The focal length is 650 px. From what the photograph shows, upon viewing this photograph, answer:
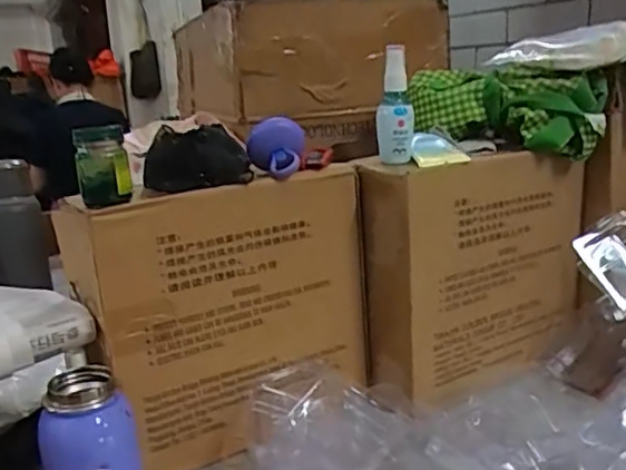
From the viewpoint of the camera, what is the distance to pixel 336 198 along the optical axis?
2.239ft

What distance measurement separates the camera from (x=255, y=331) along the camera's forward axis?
0.660 m

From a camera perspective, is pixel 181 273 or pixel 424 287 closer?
pixel 181 273

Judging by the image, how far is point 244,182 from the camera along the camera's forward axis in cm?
63.3

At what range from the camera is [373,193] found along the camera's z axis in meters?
0.682

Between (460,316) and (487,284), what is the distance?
51mm

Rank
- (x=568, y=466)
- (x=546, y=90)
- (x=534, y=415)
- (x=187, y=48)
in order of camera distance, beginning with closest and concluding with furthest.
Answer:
1. (x=568, y=466)
2. (x=534, y=415)
3. (x=546, y=90)
4. (x=187, y=48)

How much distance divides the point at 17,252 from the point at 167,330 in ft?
1.815

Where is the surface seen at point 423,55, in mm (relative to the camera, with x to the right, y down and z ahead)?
(160, -260, 937)

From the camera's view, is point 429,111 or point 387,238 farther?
point 429,111

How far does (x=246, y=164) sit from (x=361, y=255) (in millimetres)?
167

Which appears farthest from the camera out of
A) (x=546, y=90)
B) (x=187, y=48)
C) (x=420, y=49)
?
(x=187, y=48)

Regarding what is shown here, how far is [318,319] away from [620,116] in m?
0.424

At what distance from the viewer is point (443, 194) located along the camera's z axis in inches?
26.07

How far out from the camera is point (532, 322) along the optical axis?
79.4cm

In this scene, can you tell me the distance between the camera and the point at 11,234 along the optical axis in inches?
40.39

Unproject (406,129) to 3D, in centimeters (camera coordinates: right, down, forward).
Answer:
(9.9, -11.2, 68.8)

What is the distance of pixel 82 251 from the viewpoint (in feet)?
1.934

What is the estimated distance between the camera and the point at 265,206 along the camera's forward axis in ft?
2.090

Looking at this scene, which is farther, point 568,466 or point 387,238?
point 387,238

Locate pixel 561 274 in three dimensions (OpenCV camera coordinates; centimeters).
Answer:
(30.6, 4.9, 79.8)

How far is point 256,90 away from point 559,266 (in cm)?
45.3

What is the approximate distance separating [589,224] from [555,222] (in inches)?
2.00
